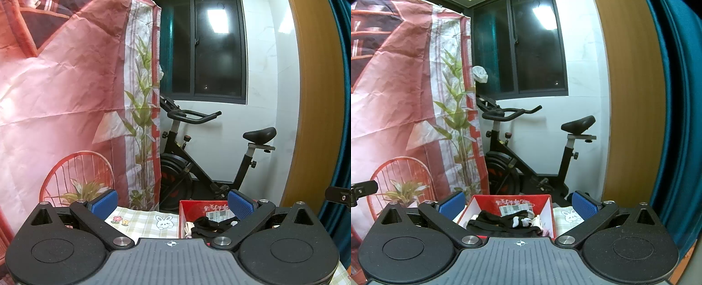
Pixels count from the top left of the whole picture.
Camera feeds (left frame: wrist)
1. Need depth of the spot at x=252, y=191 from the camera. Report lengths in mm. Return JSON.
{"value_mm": 1450}
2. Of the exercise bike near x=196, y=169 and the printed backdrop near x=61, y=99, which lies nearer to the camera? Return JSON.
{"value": "printed backdrop"}
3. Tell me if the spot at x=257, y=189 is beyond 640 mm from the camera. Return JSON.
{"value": true}
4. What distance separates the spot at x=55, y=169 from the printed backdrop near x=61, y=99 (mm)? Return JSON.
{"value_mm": 228}
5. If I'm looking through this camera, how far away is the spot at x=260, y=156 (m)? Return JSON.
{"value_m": 1.369}
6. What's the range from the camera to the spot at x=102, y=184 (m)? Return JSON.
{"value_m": 0.688}
